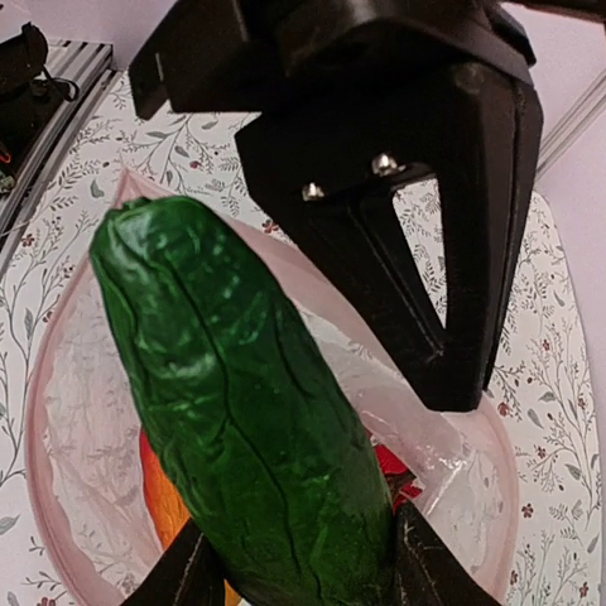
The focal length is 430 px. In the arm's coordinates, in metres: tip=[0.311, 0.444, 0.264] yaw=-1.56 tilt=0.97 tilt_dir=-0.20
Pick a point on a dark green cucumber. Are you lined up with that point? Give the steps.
Dark green cucumber: at (255, 432)
Spot straight below the gripper: (306, 520)
Gap right in the image ≈ -0.020 m
Gap up in the image ≈ 0.013 m
Image right, in the arm's axes = (cos(yaw), sin(yaw)) = (cos(-1.56), sin(-1.56)) = (0.011, -1.000)
Image up, in the arm's axes = (-sin(yaw), cos(yaw)) = (1.000, 0.011)
Move = gap right × image right + gap up × image up = -0.020 × (0.011, -1.000) + 0.013 × (1.000, 0.011) = (0.013, 0.020) m
Target = tip + move = (0.311, 0.444) + (0.013, 0.020) = (0.324, 0.464) m
Distance to move = √(0.013² + 0.020²) = 0.024 m
Lined up (within 0.02 m)? 0.024 ≥ 0.02, so no
